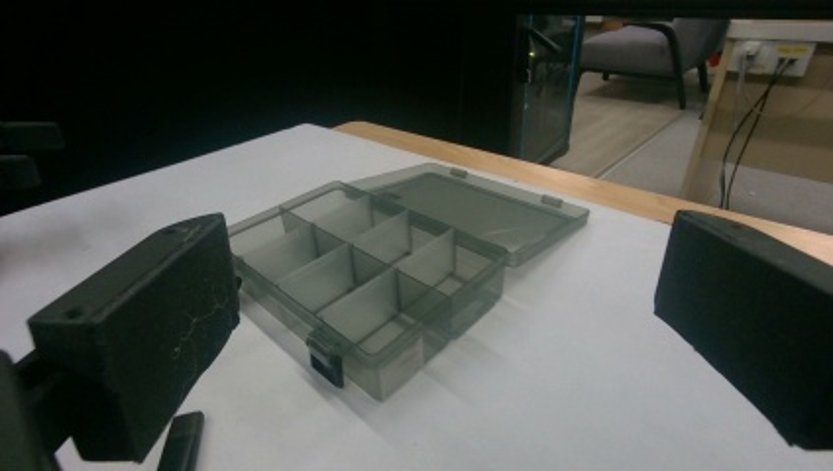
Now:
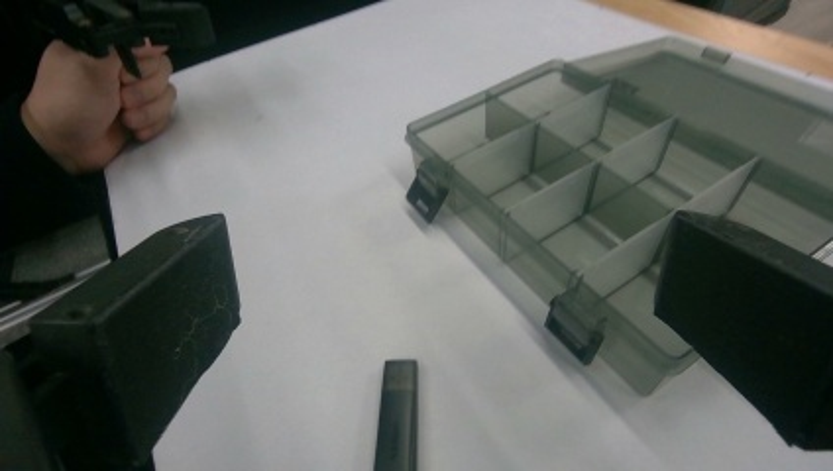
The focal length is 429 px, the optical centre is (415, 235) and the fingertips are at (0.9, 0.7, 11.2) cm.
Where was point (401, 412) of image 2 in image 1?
[181, 453]
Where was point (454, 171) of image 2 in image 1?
[242, 262]
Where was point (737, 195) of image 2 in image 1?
[454, 256]
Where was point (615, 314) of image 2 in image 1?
[344, 340]
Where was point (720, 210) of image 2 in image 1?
[446, 268]
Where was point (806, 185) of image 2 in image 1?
[478, 241]
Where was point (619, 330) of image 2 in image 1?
[349, 350]
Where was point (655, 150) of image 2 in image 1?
[402, 234]
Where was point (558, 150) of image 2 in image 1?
[329, 240]
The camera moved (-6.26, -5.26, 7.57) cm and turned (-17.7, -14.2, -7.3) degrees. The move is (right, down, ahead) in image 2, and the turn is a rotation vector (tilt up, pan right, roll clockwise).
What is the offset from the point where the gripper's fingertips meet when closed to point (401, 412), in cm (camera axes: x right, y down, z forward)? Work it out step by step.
In image 1: (181, 453)
Lens distortion: small
With the camera's turn undone = (181, 453) rotated by (17.7, 14.2, 7.3) degrees = (305, 273)
Parallax in y = 273 - 412 = -139 px
Pixels from centre = 273 - 235 = 38 px
Depth = (focal length · move down - pixels from centre · move ahead) / parallax = (429 · (-5.26) - 38 · 7.57) / (-139) = (-2256.54 - 287.66) / (-139) = -2544.2 / (-139) = 18.3 cm
Right of the camera = (x - centre x) · depth / focal length = (401 - 415) · 18.3 / 429 = -0.6 cm
Down from the camera = (y - centre y) · depth / focal length = (412 - 235) · 18.3 / 429 = 7.6 cm
From the fingertips = (right, down, depth) - fingertips = (-0.6, 7.6, 18.3) - (0.9, 0.7, 11.2) = (-1.5, 6.9, 7.1) cm
Between the fingers? no
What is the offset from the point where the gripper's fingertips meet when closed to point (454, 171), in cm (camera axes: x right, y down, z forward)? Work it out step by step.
In image 1: (242, 262)
Lens distortion: small
With the camera's turn undone = (242, 262) rotated by (17.7, 14.2, 7.3) degrees = (360, 114)
Parallax in x = 360 - 454 = -94 px
Pixels from centre = 360 - 415 = -55 px
Depth = (focal length · move right - pixels from centre · move ahead) / parallax = (429 · (-6.26) - (-55) · 7.57) / (-94) = (-2685.54 - (-416.35)) / (-94) = -2269.19 / (-94) = 24.1 cm
Right of the camera = (x - centre x) · depth / focal length = (454 - 415) · 24.1 / 429 = 2.2 cm
Down from the camera = (y - centre y) · depth / focal length = (171 - 235) · 24.1 / 429 = -3.6 cm
From the fingertips = (right, down, depth) - fingertips = (2.2, -3.6, 24.1) - (0.9, 0.7, 11.2) = (1.3, -4.3, 12.9) cm
Between the fingers? no
